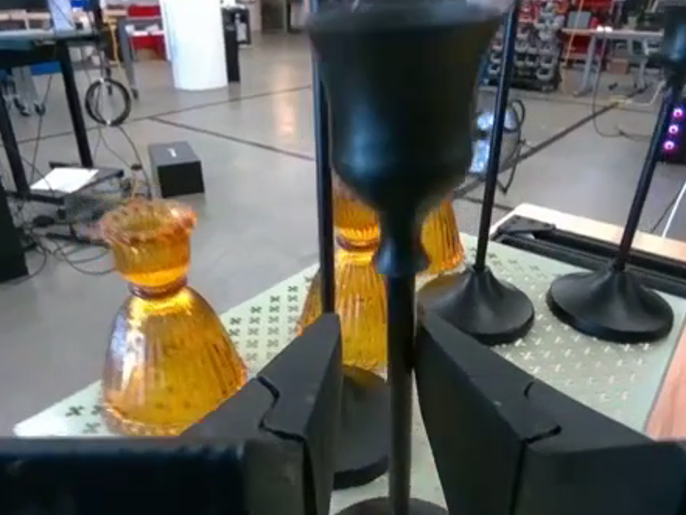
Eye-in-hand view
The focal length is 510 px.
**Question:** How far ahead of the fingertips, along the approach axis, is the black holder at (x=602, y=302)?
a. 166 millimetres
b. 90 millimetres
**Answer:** a

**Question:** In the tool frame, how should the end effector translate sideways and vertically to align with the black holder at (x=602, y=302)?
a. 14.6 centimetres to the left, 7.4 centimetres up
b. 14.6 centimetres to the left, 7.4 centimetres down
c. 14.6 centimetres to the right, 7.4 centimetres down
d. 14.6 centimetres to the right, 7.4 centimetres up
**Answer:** c

